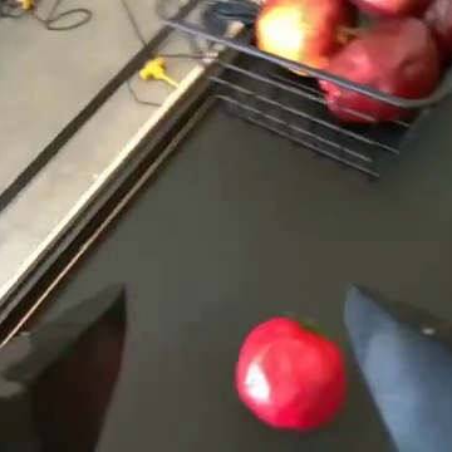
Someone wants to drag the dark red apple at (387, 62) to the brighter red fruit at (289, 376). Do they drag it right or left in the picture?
Left.
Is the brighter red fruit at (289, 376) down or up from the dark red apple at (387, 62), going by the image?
Down.
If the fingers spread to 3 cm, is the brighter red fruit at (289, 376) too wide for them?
Yes.
